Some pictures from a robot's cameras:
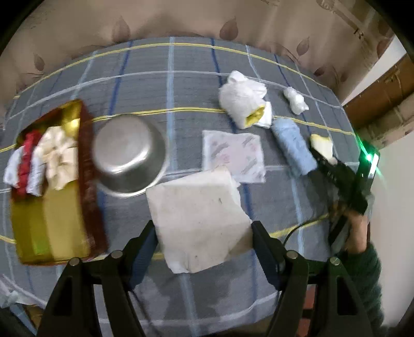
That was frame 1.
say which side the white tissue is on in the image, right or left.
right
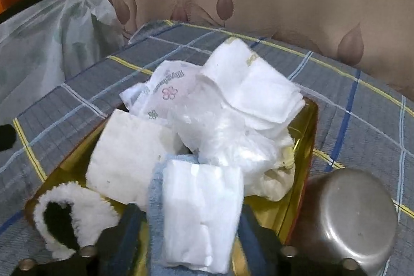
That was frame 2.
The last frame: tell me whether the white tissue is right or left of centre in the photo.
left
